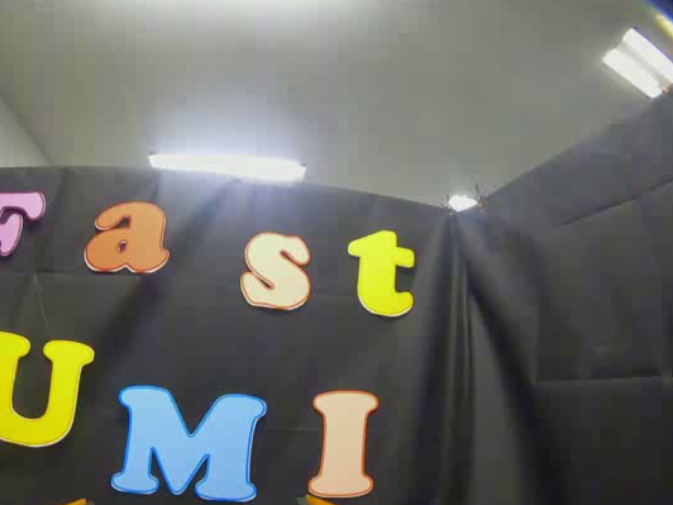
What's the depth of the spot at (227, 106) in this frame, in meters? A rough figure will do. Roughly 2.74 meters from the viewpoint.
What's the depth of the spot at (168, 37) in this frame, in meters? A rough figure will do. Roughly 2.10 meters from the viewpoint.
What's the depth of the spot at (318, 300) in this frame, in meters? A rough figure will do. Roughly 1.07 meters from the viewpoint.
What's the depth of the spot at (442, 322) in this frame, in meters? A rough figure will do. Roughly 1.15 meters from the viewpoint.
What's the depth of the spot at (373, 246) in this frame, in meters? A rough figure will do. Roughly 1.23 meters from the viewpoint.
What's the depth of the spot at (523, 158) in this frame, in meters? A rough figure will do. Roughly 3.06 meters from the viewpoint.
